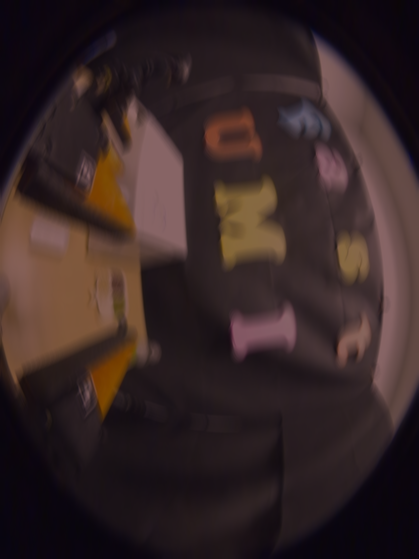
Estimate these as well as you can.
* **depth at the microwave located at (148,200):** 43 cm.
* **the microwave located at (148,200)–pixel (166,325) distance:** 59 cm.
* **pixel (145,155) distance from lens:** 41 cm.
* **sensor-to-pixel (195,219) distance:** 82 cm.
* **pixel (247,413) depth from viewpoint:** 69 cm.
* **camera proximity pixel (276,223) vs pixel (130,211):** Pixel (130,211).
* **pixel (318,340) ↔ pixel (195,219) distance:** 84 cm.
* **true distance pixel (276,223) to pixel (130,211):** 66 cm.
